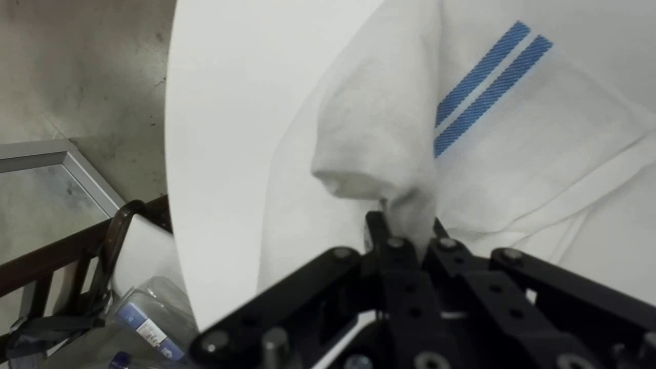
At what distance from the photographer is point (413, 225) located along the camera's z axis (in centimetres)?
14.4

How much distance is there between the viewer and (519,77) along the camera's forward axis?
0.735 feet

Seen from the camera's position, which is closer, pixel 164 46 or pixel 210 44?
pixel 210 44

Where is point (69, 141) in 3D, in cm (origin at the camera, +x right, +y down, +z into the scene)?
(-102.1, -17.1, 149.0)

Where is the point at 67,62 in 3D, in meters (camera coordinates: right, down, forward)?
(-0.966, -0.454, 1.397)

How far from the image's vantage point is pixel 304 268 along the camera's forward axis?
11.4 cm

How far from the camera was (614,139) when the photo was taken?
0.215 metres

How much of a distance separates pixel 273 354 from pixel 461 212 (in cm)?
18.7

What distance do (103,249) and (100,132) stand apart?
994 mm

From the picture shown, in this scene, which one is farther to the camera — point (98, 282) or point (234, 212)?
point (98, 282)

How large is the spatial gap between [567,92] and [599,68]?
0.86 inches

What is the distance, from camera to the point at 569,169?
8.80 inches

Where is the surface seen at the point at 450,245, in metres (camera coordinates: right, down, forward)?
(0.042, 0.021, 0.128)

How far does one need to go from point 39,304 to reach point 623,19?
2.518 ft

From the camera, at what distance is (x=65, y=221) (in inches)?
63.10

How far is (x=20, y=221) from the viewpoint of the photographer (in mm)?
1721

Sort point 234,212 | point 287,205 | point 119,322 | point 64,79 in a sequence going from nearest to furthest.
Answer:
point 287,205 < point 234,212 < point 119,322 < point 64,79

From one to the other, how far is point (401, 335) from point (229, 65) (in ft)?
0.922

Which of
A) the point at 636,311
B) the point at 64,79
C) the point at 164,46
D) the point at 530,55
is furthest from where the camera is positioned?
the point at 64,79

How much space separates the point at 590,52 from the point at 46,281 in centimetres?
69.7

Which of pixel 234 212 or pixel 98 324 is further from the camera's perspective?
pixel 98 324

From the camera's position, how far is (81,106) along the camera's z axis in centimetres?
142.2

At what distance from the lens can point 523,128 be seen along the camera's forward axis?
0.229 meters
